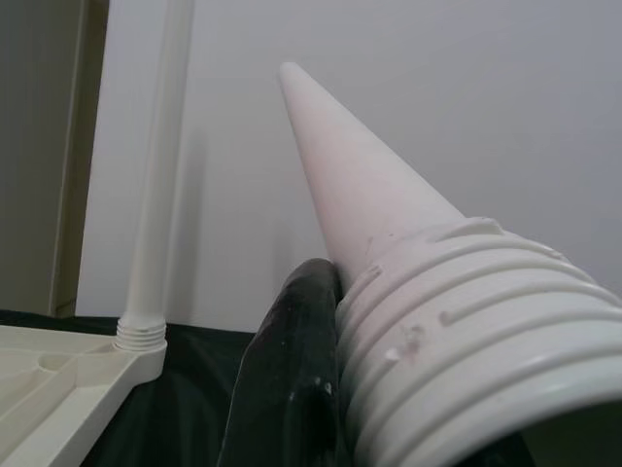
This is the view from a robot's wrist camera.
range delta the spot at pixel (203, 257) minus the spot at pixel (254, 352): 0.483 meters
range delta the spot at pixel (194, 212) minus the spot at pixel (541, 303): 0.477 meters
range delta the spot at pixel (130, 445) minus the spot at pixel (489, 387): 0.244 meters
